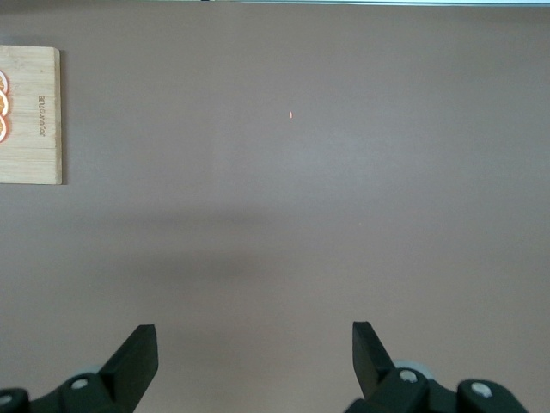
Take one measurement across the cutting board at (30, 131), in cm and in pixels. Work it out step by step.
Real size: about 23.7 cm
Endpoints: (30, 46), (30, 182)
Size in the image = 182 - 46 = 136 px
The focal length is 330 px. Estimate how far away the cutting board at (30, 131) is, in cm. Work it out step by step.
Depth = focal length * real size / size in the image = 330 * 23.7 / 136 = 57.5 cm
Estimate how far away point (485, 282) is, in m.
0.61
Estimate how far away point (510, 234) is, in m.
0.60
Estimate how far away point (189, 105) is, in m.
0.59
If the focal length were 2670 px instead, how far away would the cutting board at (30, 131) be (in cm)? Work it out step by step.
Depth = focal length * real size / size in the image = 2670 * 23.7 / 136 = 465.3 cm
